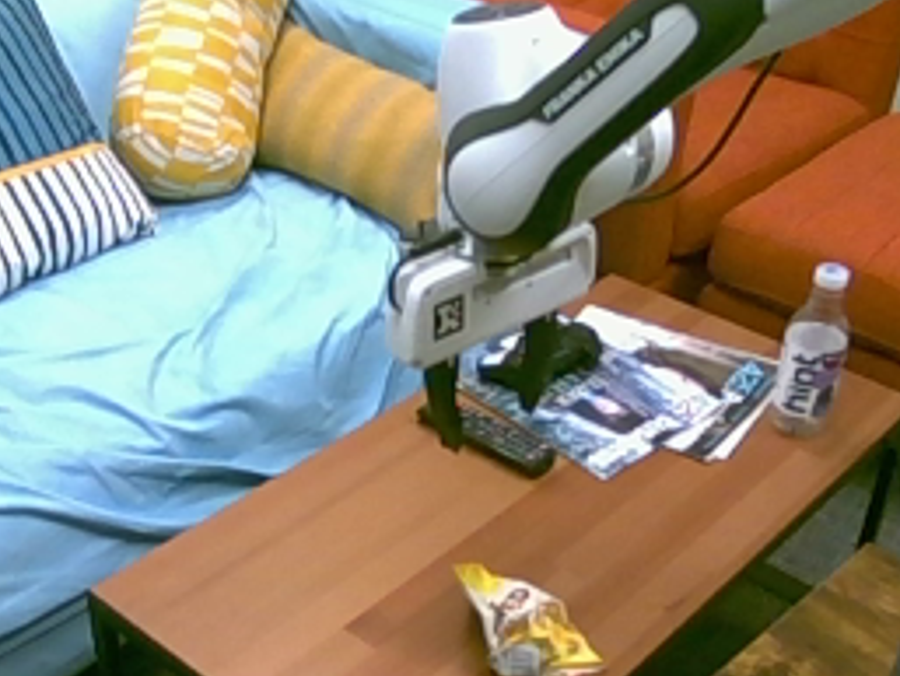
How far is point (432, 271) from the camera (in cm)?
102.5
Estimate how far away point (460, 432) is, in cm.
112.8
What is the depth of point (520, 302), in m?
1.099
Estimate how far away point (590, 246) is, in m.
1.121
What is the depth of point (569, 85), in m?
0.832
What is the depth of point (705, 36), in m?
0.774
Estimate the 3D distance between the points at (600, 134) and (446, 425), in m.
0.352
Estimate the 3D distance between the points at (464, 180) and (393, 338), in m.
0.188
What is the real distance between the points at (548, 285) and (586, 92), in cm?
29.9
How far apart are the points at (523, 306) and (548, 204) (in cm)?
23.3
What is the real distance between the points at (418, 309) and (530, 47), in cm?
20.3
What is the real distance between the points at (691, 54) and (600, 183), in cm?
13.9
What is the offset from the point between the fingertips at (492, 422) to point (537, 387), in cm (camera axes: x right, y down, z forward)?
3.8, -2.9, 0.3
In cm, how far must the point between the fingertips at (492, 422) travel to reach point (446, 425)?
5.4
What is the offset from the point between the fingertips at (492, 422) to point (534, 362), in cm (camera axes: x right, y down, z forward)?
3.4, -4.9, -1.0
